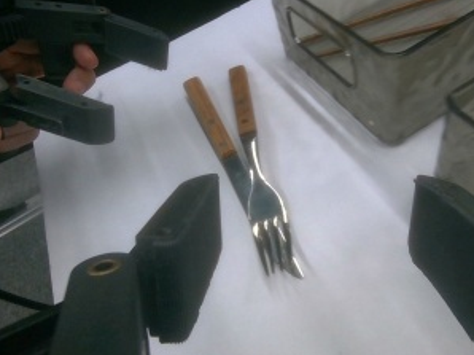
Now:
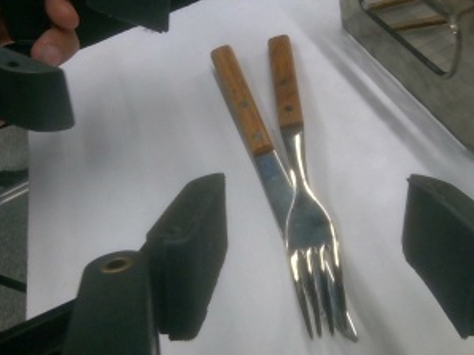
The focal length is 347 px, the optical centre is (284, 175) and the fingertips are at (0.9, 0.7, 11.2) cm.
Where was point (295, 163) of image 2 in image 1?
[252, 161]
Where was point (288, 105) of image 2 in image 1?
[245, 119]
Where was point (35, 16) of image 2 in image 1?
[65, 60]
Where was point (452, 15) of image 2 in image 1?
[346, 45]
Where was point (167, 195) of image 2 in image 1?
[159, 196]
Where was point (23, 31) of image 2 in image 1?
[55, 69]
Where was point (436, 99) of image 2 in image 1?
[352, 104]
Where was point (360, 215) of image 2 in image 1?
[302, 193]
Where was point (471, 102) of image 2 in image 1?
[372, 105]
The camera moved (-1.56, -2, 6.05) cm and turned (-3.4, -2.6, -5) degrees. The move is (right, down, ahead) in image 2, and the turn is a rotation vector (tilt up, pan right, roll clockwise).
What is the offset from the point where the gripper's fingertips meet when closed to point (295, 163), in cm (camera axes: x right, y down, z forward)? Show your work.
In image 1: (252, 161)
Lens distortion: small
With the camera's turn undone = (252, 161) rotated by (3.4, 2.6, 5) degrees = (270, 138)
Disparity in x = 270 − 295 = -25 px
Pixels from centre = 270 − 284 = -14 px
Depth = (focal length × move right − pixels from centre × move ahead) / disparity = (347 × (-1.56) − (-14) × 6.05) / (-25) = (-541.32 − (-84.7)) / (-25) = -456.62 / (-25) = 18.3 cm
Right of the camera = (x − centre x) × depth / focal length = (295 − 284) × 18.3 / 347 = 0.6 cm
Down from the camera = (y − centre y) × depth / focal length = (163 − 175) × 18.3 / 347 = -0.6 cm
From the fingertips = (right, down, depth) − fingertips = (0.6, -0.6, 18.3) − (0.9, 0.7, 11.2) = (-0.3, -1.3, 7.1) cm
Between the fingers? no
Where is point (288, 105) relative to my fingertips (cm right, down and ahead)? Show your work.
In image 1: (245, 119)
Lens distortion: small
With the camera's turn undone = (245, 119) rotated by (3.4, 2.6, 5) degrees = (266, 95)
Disparity in x = 266 − 288 = -22 px
Pixels from centre = 266 − 284 = -18 px
Depth = (focal length × move right − pixels from centre × move ahead) / disparity = (347 × (-1.56) − (-18) × 6.05) / (-22) = (-541.32 − (-108.9)) / (-22) = -432.42 / (-22) = 19.7 cm
Right of the camera = (x − centre x) × depth / focal length = (288 − 284) × 19.7 / 347 = 0.2 cm
Down from the camera = (y − centre y) × depth / focal length = (105 − 175) × 19.7 / 347 = -4.0 cm
From the fingertips = (right, down, depth) − fingertips = (0.2, -4.0, 19.7) − (0.9, 0.7, 11.2) = (-0.7, -4.7, 8.5) cm
Between the fingers? no
